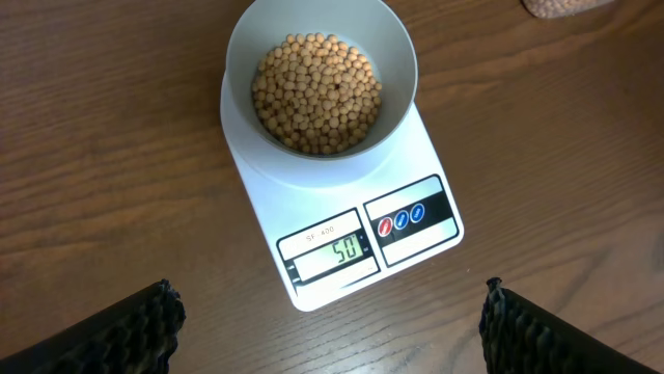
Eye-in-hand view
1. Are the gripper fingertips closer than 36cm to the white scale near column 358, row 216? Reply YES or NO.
YES
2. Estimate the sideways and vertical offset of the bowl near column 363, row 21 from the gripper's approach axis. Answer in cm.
right by 2.0cm; up by 7.3cm
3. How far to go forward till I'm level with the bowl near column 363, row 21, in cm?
19.0cm
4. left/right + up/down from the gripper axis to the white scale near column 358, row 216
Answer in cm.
right by 1.9cm; down by 6.5cm
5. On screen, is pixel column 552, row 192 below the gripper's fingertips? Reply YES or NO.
NO
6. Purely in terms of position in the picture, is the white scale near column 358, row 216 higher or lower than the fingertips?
higher
